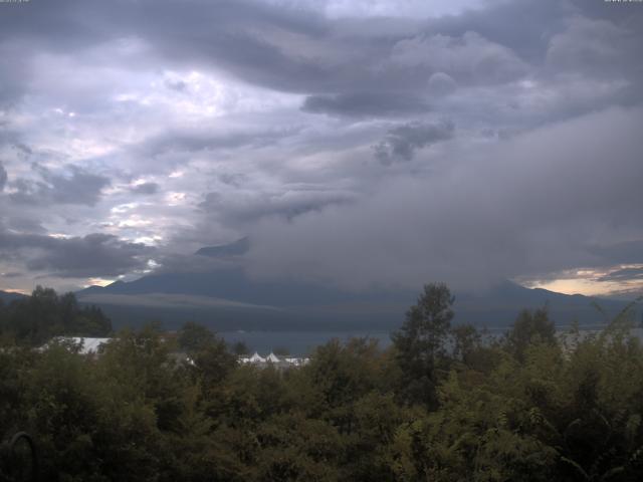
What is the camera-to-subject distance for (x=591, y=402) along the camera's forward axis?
11.9 metres

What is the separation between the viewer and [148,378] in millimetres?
23672

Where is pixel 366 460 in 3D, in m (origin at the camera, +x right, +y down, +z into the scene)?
(1.27, 6.24, 19.12)

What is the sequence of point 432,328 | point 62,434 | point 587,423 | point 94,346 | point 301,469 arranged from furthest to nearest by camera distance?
point 94,346 > point 432,328 > point 301,469 > point 62,434 > point 587,423

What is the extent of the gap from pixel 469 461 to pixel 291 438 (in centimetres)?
657

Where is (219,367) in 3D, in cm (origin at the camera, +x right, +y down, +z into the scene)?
(-467, 578, 3083)

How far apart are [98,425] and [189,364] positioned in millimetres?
16290

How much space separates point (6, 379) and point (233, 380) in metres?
12.2

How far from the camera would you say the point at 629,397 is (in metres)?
11.9

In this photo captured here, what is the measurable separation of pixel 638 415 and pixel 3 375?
48.2 feet

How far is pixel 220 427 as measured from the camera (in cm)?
2353

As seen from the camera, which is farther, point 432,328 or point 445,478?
point 432,328

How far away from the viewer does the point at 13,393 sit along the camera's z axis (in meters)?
16.1

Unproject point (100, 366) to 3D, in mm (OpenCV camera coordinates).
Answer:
(-7043, 3995, 21484)

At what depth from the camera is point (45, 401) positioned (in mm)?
14812

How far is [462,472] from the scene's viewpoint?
1432 cm

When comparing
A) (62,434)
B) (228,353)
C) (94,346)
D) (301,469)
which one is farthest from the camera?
(94,346)

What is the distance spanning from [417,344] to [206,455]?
22.2m

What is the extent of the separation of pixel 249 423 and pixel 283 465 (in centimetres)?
622

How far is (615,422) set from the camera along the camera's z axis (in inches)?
450

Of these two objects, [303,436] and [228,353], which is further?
[228,353]

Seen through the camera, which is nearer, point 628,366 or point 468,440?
point 628,366

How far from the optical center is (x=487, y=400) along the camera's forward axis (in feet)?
50.9
